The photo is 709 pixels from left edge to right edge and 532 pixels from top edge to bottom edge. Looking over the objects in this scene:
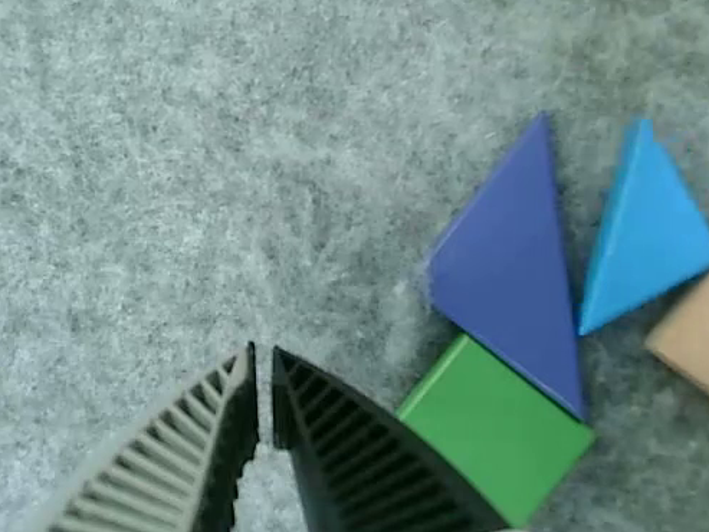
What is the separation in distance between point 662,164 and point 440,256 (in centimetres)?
5.0

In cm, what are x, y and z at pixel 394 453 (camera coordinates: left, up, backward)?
(-0.6, -2.8, -9.6)

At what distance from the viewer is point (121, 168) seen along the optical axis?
0.154m

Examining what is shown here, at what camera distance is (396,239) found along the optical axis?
15.0cm

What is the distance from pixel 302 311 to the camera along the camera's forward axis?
0.151 meters

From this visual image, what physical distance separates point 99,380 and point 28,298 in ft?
0.088

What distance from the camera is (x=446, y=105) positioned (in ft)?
0.494

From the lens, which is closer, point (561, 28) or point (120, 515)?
point (120, 515)

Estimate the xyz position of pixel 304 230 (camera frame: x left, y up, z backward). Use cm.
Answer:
(1.2, 0.8, -15.2)

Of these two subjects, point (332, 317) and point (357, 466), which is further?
point (332, 317)

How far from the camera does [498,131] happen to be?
150 millimetres

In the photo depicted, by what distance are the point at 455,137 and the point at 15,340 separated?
0.379 feet

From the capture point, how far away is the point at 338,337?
151 mm

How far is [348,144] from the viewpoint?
15.1 centimetres

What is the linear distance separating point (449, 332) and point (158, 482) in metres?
0.079

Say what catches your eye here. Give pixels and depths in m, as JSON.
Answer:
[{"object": "green square block", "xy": [496, 426], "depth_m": 0.139}]

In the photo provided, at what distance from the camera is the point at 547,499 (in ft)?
0.486
